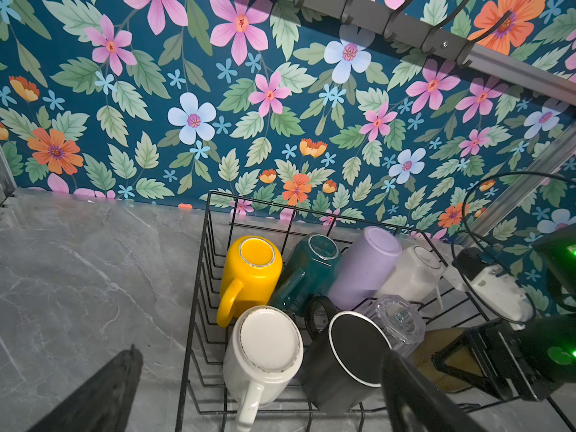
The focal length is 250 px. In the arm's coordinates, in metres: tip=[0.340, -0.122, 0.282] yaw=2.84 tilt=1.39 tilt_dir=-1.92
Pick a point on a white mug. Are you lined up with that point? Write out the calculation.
White mug: pixel (412, 277)
Going straight down, the gripper lands: below the image
Gap right in the image ≈ 0.296 m
Gap up in the image ≈ 0.220 m
Image right, in the arm's axes = (cos(yaw), sin(yaw)) = (cos(2.84), sin(2.84)) = (-0.955, 0.297)
Image up, in the arm's axes = (-sin(yaw), cos(yaw)) = (-0.297, -0.955)
Move = gap right × image right + gap up × image up = 0.296 × (-0.955, 0.297) + 0.220 × (-0.297, -0.955) = (-0.348, -0.122) m
New position = tip + move = (0.340, -0.122) + (-0.348, -0.122) = (-0.008, -0.244) m
Length of the move = √((-0.348)² + (-0.122)²) = 0.369 m
Lined up (within 0.02 m)? 0.369 ≥ 0.02, so no
